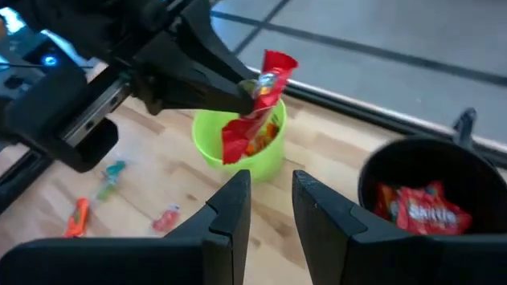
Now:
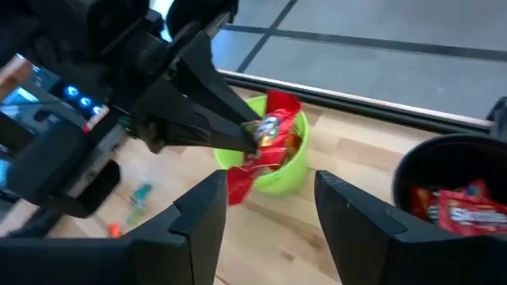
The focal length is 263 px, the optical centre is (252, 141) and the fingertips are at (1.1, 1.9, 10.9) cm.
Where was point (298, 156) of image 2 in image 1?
[274, 146]
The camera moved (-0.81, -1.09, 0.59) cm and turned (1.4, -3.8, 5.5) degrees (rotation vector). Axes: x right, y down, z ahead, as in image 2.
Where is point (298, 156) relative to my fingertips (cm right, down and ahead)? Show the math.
Match in image 1: (274, 146)
Lens distortion: small
Without the rotation = (274, 146) rotated by (-1.4, 3.8, -5.5) degrees = (292, 149)
Disparity in y = 149 − 156 = -7 px, too small to triangulate
Depth ≈ 35.0 cm
Right of the camera = (x − centre x) × depth / focal length = (298 − 252) × 35.0 / 263 = 6.1 cm
Down from the camera = (y − centre y) × depth / focal length = (156 − 141) × 35.0 / 263 = 2.0 cm
From the fingertips = (right, down, depth) − fingertips = (6.1, 2.0, 35.0) − (1.1, 1.9, 10.9) = (5.0, 0.1, 24.1) cm
Would the fingertips close on that exact spot? no
